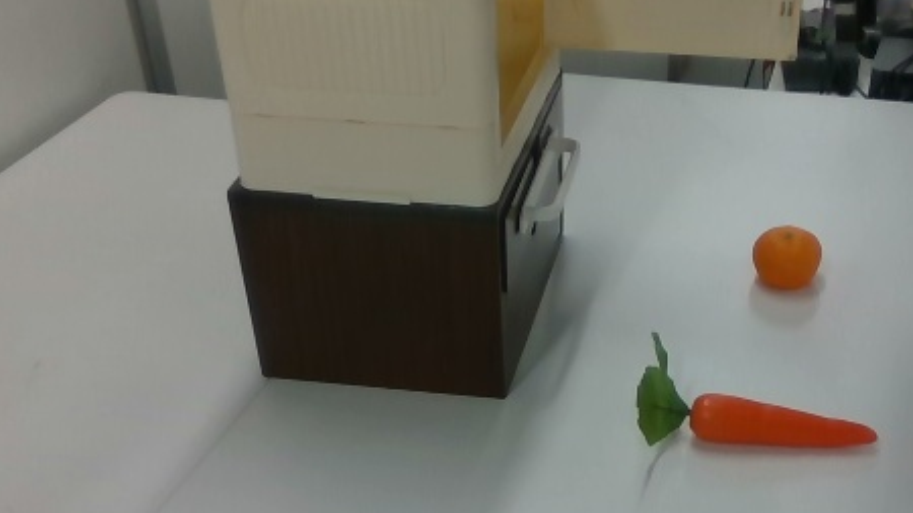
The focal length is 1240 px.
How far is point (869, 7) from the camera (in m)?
1.10
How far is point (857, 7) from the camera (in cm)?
105.5
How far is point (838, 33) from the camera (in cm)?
106.9
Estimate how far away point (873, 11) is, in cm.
109.8
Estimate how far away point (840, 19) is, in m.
1.06
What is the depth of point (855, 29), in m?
1.07
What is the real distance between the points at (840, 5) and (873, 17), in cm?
6.3
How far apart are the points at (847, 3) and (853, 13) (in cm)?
1.1
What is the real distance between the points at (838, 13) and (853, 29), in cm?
1.9
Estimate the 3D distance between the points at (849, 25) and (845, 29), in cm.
0.6
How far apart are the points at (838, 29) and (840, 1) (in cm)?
2.6
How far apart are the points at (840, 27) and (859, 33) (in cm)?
1.7
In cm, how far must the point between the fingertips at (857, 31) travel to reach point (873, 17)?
2.3
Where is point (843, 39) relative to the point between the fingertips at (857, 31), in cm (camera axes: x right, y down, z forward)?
-1.7, 1.2, -1.7
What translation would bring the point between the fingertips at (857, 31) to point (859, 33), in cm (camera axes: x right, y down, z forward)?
-0.6, 1.0, -2.7
